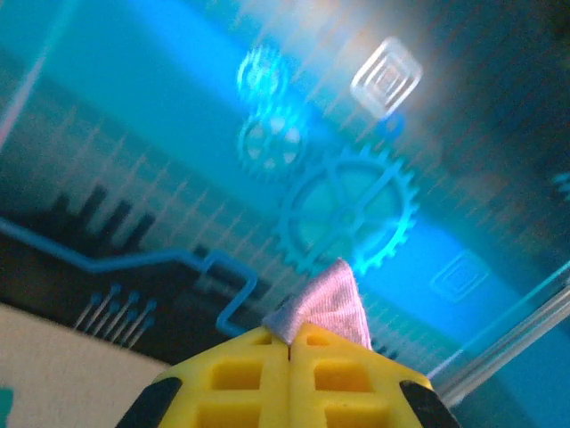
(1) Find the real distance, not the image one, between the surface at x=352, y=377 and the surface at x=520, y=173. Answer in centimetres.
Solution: 75.5cm.
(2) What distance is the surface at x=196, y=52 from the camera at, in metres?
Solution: 0.486m.
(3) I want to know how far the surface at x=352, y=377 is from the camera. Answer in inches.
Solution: 2.8in.
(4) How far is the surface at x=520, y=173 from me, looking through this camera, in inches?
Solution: 26.4in.
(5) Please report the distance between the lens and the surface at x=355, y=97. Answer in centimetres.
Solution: 55.3cm.
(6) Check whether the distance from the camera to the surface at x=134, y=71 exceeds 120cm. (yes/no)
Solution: No.
